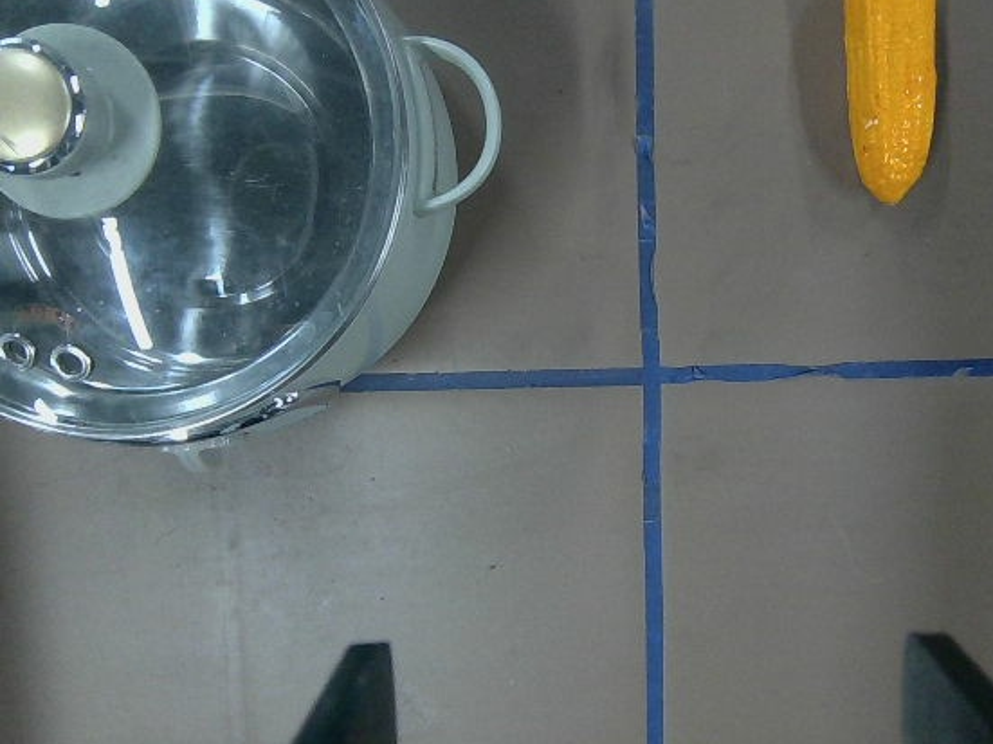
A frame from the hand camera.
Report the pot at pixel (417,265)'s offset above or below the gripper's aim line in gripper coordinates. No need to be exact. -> The gripper's vertical error to the pot at pixel (417,265), expressed in its own frame, is 0.08 m up.
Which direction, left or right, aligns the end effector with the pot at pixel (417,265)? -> Left, no doubt.
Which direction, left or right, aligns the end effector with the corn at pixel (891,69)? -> Right, no doubt.
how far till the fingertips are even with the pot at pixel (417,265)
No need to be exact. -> I'd say 0.23 m.
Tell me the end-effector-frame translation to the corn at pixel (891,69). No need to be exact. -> It's 0.15 m to the right, 0.18 m up and 0.28 m forward in the gripper's frame.
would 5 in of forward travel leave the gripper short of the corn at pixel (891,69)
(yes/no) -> yes
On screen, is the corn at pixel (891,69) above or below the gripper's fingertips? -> The corn at pixel (891,69) appears above the gripper's fingertips in the image.
